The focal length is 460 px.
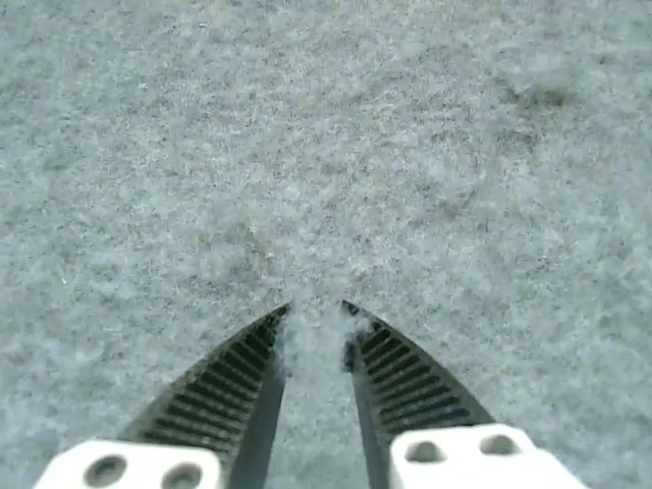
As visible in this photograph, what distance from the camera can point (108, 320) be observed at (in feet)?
0.53

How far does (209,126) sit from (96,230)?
0.192 ft

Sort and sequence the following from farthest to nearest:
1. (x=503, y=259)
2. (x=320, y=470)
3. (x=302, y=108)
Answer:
(x=302, y=108) → (x=503, y=259) → (x=320, y=470)

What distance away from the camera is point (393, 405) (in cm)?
9.4

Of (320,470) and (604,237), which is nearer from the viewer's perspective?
(320,470)

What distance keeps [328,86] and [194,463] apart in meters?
0.15

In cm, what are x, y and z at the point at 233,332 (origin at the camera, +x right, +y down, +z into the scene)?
(-3.2, 3.1, 15.8)

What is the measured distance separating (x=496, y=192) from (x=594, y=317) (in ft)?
0.18

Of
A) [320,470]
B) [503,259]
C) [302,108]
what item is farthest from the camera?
[302,108]

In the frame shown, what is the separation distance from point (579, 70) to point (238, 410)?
0.617 feet

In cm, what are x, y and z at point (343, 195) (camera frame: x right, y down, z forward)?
(0.7, -1.8, 17.4)

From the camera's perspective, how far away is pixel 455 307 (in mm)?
160

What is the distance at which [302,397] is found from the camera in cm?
15.2

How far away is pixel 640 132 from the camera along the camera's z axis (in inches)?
7.13

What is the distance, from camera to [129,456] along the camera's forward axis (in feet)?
0.24

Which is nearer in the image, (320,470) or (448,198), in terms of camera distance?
(320,470)

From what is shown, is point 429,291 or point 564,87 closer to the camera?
point 429,291

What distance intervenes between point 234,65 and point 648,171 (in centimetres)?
16.9

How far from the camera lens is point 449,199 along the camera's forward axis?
0.17 meters

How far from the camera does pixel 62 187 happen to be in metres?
0.18

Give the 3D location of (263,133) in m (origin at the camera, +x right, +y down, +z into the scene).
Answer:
(-0.025, -0.044, 0.183)

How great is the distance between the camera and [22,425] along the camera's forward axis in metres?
0.15

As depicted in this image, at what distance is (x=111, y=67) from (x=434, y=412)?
18.7 centimetres
